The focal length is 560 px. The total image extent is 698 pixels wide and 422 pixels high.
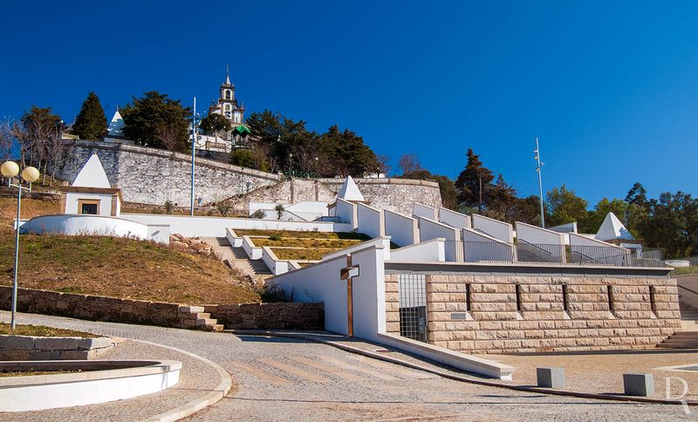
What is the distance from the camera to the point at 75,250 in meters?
22.8

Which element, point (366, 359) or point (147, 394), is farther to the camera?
point (366, 359)

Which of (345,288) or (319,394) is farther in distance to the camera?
(345,288)

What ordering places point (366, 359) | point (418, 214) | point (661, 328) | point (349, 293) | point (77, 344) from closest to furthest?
point (77, 344), point (366, 359), point (349, 293), point (661, 328), point (418, 214)

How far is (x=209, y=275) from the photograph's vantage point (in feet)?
75.2

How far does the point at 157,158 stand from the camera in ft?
174

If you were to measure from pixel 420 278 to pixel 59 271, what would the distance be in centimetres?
1283

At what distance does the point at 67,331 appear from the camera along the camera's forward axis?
39.9 ft

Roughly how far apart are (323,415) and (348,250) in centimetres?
1641

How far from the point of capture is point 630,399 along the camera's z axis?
9.01 metres

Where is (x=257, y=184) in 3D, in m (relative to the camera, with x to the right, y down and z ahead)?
(-9.38, -2.74, 57.19)

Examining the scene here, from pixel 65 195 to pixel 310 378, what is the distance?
26.7 m

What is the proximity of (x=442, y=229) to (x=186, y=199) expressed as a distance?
3029 cm

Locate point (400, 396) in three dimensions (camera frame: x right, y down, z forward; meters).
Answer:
(0.84, 3.07, 9.20)

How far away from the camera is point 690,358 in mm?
16922

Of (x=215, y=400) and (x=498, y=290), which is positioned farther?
(x=498, y=290)

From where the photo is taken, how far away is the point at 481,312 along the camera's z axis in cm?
1862

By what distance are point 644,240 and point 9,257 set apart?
142 ft

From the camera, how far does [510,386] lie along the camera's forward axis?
10531 millimetres

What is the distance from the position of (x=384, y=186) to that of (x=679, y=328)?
1606 inches

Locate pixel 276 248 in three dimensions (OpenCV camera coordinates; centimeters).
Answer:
(-410, 209, 3133)

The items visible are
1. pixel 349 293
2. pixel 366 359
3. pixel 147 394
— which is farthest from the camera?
pixel 349 293

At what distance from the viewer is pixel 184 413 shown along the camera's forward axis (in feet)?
22.9
